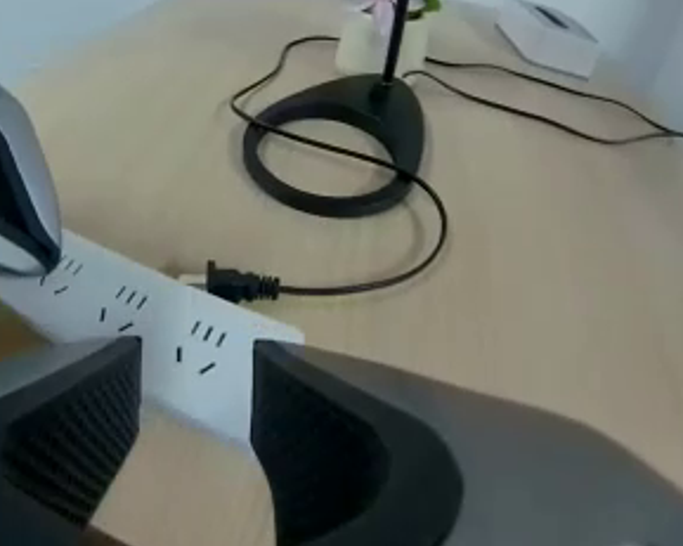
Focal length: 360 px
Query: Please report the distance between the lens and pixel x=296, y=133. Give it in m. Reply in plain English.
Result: The estimated depth of pixel x=296, y=133 from the camera is 0.30 m.
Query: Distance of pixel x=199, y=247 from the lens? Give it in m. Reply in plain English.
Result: The camera sees pixel x=199, y=247 at a depth of 0.21 m.
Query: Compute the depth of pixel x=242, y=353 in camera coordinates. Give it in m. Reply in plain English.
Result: In this image, the depth of pixel x=242, y=353 is roughly 0.15 m.
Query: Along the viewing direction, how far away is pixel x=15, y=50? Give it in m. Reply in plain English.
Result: The depth of pixel x=15, y=50 is 0.74 m.
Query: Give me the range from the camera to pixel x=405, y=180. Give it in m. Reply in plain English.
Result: Along the camera's viewing axis, pixel x=405, y=180 is 0.28 m out.
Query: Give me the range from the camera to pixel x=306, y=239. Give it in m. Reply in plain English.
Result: Pixel x=306, y=239 lies at roughly 0.24 m from the camera.
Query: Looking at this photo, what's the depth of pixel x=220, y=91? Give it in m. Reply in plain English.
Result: The z-distance from the camera to pixel x=220, y=91 is 0.33 m.
